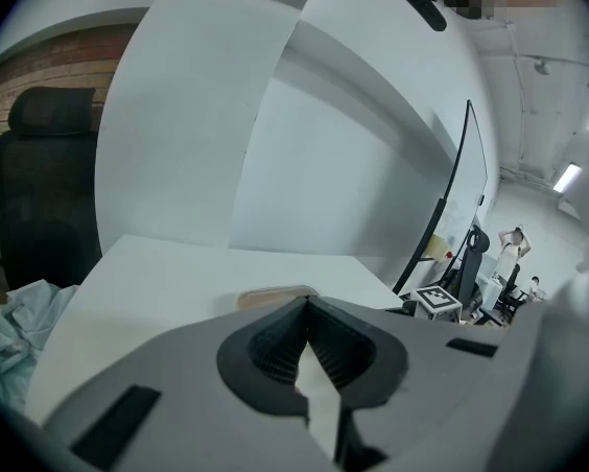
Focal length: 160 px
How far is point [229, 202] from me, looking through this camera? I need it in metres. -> 0.385 m
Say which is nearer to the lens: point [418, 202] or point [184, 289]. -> point [184, 289]
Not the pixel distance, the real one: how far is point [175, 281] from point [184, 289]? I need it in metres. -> 0.029 m
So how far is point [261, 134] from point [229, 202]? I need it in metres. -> 0.290 m
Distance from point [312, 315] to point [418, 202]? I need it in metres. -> 1.281 m
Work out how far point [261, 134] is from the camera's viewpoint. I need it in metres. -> 0.481 m
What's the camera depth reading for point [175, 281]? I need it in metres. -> 0.272 m
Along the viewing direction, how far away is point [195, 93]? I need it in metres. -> 0.238 m
